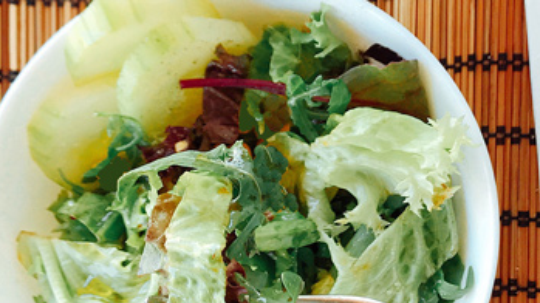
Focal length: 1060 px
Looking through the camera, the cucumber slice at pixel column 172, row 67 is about 39.1 centimetres away.
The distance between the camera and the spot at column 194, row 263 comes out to 35.4 centimetres.
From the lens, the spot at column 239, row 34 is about 39.6 centimetres away.
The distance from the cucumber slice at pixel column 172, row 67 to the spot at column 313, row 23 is 5.5 centimetres.
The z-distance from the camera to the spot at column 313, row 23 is 38.3 centimetres.
